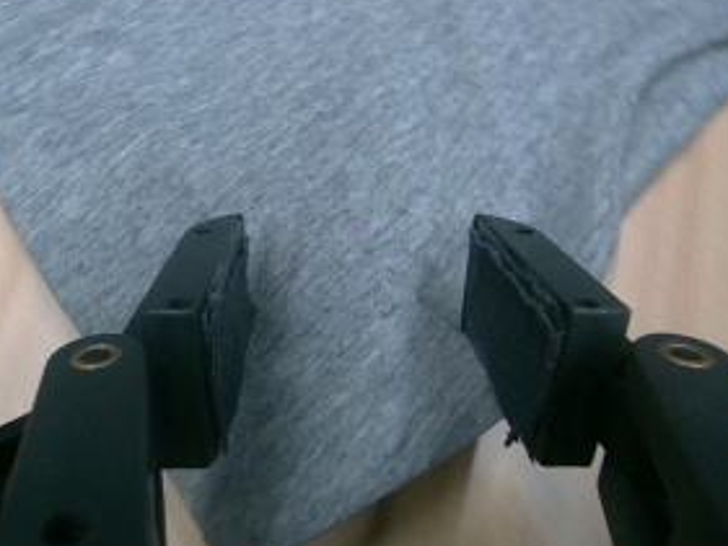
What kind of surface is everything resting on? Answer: A light wood-look surface
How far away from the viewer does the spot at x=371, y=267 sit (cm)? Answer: 10.4
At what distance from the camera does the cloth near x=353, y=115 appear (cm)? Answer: 11.8
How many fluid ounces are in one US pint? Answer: There are 16 US fluid ounces in one US pint.
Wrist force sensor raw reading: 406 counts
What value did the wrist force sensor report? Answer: The wrist force sensor reported 406 counts.
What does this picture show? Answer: Two dark gripper fingers are held open over a piece of heathered grey fabric lying on a pale wood-look surface.
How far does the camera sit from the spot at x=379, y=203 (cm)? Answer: 10.9
